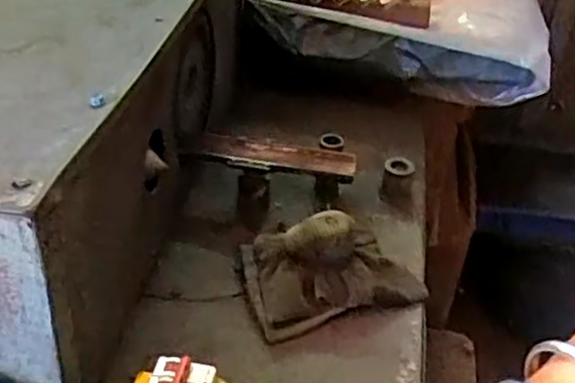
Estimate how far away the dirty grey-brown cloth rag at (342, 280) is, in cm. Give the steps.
Endpoints: (259, 328), (423, 283)
Actual size ≈ 16.2 cm
Size in pixels = sqrt((423 - 259)^2 + (328 - 283)^2) = 170 px
Focal length ≈ 680 px
Distance from the camera = focal length * actual size / size in pixels = 680 * 16.2 / 170 = 64.8 cm
